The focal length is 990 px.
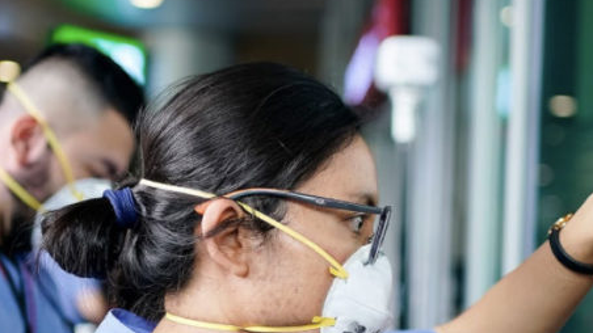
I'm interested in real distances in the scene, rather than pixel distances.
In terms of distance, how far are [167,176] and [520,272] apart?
59 cm

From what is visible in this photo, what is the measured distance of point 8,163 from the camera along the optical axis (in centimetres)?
210

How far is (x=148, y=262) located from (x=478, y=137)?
2.95 meters

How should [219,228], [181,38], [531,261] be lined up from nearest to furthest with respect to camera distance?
[219,228]
[531,261]
[181,38]

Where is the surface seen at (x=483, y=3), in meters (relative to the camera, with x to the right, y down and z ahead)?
(0.77, -0.67, 4.05)

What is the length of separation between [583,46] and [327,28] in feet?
32.2

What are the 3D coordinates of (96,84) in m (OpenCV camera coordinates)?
(-0.44, -0.18, 2.18)

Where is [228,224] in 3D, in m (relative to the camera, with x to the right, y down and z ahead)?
(-0.08, 0.07, 1.23)

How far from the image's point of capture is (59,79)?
2.17 m

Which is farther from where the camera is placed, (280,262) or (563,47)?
(563,47)

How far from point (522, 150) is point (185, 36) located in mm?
10260

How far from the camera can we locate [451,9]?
5.06m

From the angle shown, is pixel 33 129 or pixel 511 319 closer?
pixel 511 319

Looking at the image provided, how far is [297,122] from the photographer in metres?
1.24

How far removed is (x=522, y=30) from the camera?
11.4 ft

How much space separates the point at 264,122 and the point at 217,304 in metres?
0.24

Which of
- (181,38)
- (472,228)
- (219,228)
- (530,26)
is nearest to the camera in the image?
(219,228)

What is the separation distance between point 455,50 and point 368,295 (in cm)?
371

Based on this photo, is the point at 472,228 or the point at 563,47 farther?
the point at 472,228

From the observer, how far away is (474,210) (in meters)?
4.09

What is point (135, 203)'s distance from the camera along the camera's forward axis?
1.31 metres

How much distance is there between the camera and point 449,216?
491 centimetres

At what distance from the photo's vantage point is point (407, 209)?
623cm
